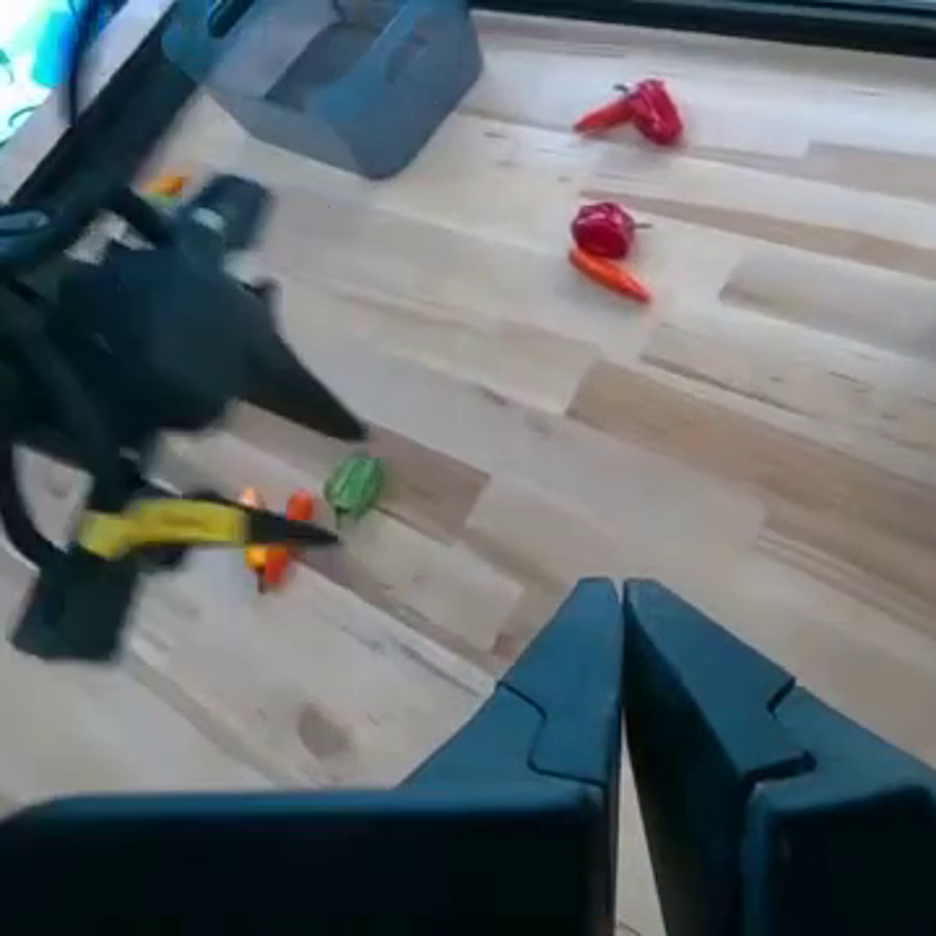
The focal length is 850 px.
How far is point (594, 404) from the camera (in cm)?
44.1
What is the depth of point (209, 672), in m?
0.45
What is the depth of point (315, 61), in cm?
65.7
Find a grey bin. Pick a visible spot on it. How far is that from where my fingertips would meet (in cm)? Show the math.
Where the fingertips would meet: at (633, 615), depth: about 10.9 cm
Grey bin: at (370, 105), depth: about 52.2 cm
Ahead = object depth - fingertip depth = 52.2 - 10.9 = 41.3 cm
Right of the fingertips: about -12.3 cm
Down from the fingertips: about -24.6 cm
Total distance = sqrt(ahead^2 + right^2 + down^2) = sqrt(41.3^2 + (-12.3)^2 + (-24.6)^2) = 49.6 cm
